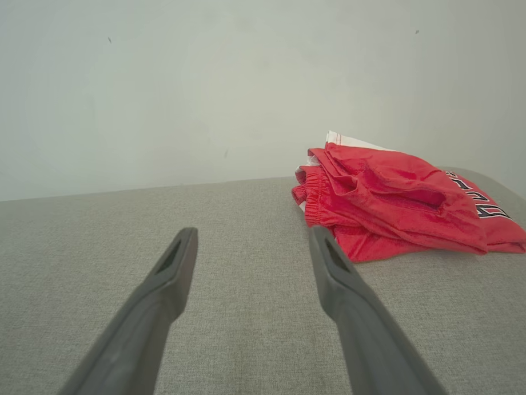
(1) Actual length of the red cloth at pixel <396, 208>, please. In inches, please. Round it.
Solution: It's 9 inches long.
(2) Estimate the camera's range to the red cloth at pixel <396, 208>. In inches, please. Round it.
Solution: 10 inches from the camera.
